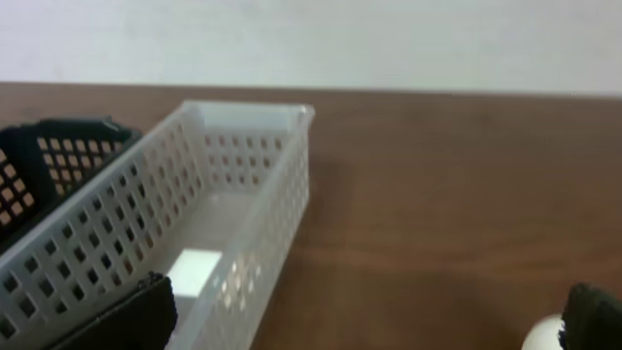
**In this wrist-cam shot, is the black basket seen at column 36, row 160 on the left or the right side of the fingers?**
left

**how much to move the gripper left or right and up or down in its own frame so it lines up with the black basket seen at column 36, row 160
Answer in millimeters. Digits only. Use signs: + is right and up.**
-278, -74

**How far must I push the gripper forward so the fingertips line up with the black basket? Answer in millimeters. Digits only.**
241

